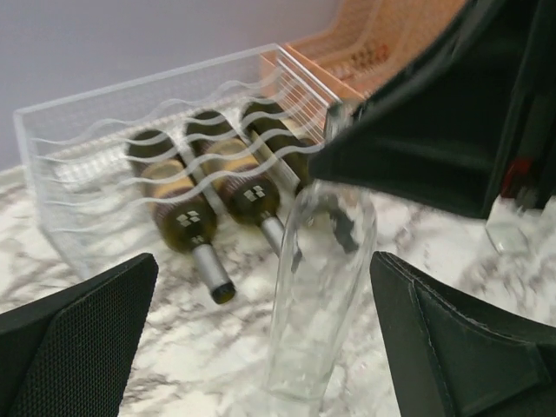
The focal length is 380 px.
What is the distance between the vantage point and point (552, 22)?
0.105m

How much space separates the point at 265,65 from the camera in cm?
68.8

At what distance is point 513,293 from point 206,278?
1.258 feet

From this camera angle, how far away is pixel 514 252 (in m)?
0.510

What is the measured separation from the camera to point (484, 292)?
1.546ft

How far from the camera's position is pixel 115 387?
111 mm

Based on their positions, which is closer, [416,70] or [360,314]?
[416,70]

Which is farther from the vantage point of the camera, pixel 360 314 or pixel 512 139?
pixel 360 314

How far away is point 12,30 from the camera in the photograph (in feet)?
1.633

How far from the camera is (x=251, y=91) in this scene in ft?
2.465

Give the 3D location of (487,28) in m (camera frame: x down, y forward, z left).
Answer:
(-0.057, 0.118, -0.067)

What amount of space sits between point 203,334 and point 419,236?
318 millimetres

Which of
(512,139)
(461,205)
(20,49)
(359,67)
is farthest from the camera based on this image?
(359,67)

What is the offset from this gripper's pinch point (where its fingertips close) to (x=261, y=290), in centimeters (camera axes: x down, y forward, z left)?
(8.2, 32.3, 1.4)

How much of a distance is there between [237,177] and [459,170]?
0.359 m

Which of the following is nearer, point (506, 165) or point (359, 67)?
point (506, 165)

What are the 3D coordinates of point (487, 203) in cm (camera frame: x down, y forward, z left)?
(-0.2, 14.6, -8.2)

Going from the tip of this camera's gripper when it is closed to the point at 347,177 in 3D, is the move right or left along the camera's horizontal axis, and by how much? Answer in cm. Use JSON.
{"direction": "right", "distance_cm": 3.9}

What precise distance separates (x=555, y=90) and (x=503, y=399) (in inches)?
4.11

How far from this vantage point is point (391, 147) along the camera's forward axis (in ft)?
0.522

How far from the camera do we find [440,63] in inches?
5.17

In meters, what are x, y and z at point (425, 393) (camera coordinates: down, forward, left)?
(0.048, 0.097, -0.039)

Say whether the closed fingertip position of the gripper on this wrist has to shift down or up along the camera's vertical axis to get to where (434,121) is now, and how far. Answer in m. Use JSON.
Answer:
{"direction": "up", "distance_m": 0.054}

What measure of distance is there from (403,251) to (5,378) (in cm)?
48.8

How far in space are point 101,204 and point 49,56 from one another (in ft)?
0.728

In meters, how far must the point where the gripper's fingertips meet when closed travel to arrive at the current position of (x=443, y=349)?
0.078

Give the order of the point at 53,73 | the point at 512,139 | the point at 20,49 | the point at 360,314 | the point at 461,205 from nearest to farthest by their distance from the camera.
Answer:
the point at 512,139 → the point at 461,205 → the point at 360,314 → the point at 20,49 → the point at 53,73
